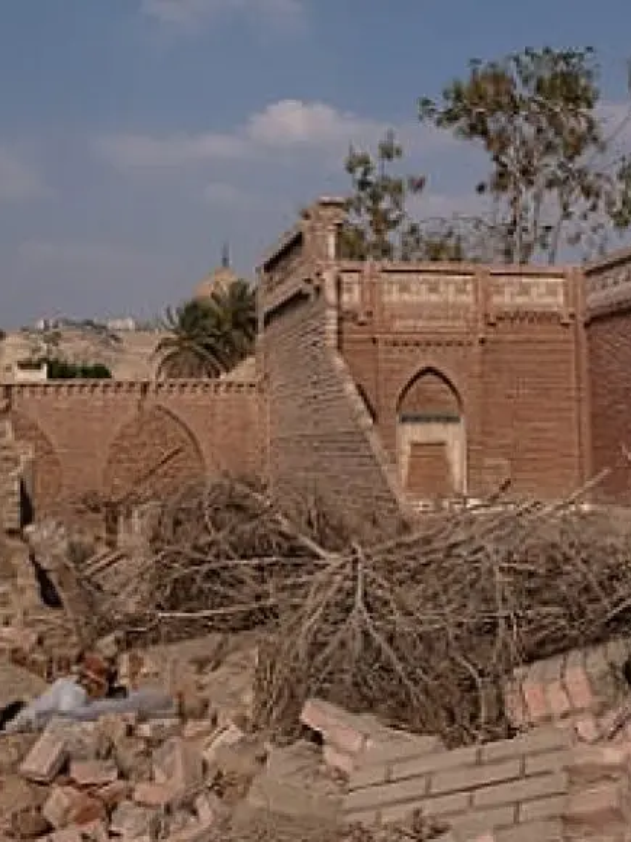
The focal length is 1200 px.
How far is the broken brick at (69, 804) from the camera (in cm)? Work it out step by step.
Edges: (41, 812), (101, 801)
Actual span: about 35.0 cm
Span in pixels = sqrt((101 - 41)^2 + (812 - 801)^2) = 61 px
Distance = focal length * actual span / span in pixels = 1200 * 35.0 / 61 = 688.5 cm
